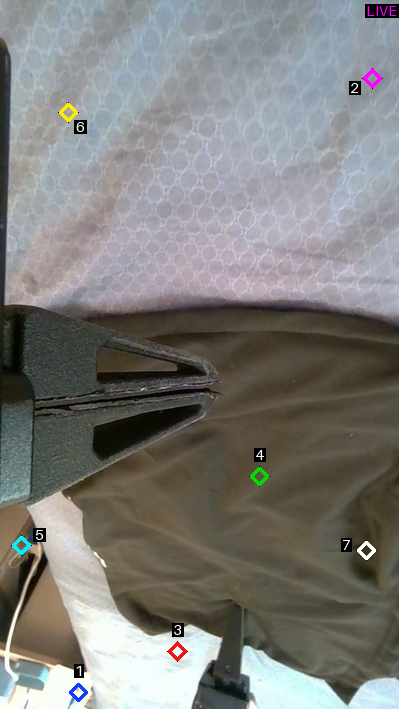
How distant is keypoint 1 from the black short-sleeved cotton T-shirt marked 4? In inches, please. 51.0 inches.
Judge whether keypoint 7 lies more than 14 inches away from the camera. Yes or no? No.
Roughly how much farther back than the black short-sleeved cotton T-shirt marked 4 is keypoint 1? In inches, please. 32.3 inches.
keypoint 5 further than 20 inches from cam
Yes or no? Yes.
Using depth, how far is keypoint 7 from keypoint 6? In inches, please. 12.5 inches.
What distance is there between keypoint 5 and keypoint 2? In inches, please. 61.3 inches.
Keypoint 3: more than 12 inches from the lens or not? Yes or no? Yes.
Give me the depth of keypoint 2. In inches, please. 5.1 inches.
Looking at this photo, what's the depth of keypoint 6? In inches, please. 5.8 inches.
